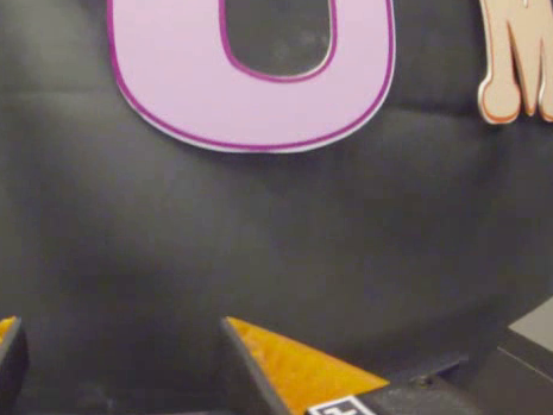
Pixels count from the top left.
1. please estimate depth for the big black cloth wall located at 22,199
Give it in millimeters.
313
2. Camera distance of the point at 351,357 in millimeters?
480
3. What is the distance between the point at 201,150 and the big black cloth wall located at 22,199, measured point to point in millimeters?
186
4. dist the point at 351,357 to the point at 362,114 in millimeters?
339
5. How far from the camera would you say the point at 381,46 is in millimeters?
383
